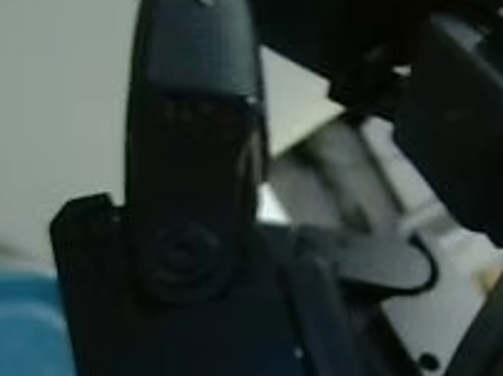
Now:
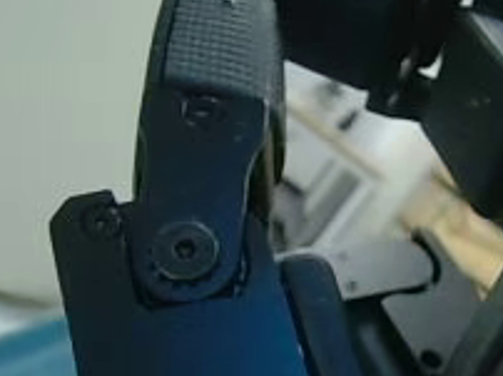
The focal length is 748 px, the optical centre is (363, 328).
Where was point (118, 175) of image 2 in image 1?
hidden
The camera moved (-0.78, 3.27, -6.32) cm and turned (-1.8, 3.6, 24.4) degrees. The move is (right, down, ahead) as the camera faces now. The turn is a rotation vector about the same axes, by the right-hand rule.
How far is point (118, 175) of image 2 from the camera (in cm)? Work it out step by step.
Same point in image 1: hidden, so can't triangulate
Estimated depth: about 30.4 cm
